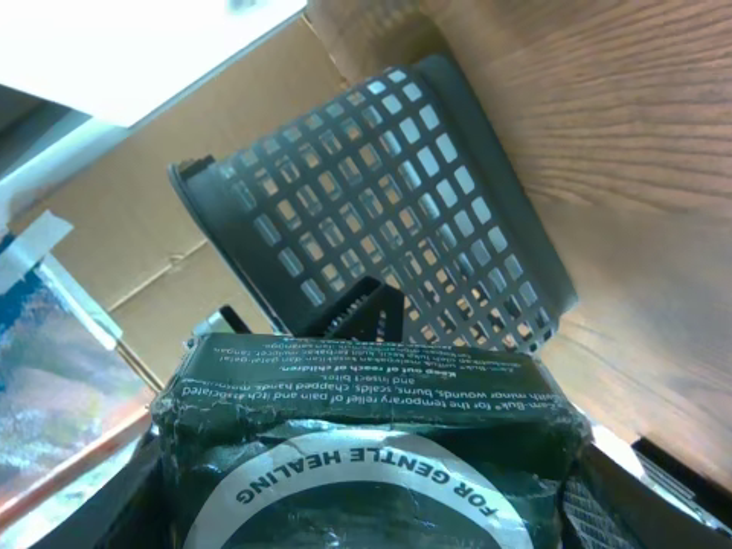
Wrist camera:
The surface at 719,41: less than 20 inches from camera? yes
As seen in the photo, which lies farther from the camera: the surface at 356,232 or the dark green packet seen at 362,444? The farther one is the surface at 356,232.
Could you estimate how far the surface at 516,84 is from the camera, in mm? Looks like 402 millimeters.
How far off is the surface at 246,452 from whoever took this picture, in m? Close to 0.067 meters.
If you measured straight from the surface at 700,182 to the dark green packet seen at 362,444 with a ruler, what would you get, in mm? roughly 315 millimeters
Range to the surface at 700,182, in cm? 30.0 centimeters.
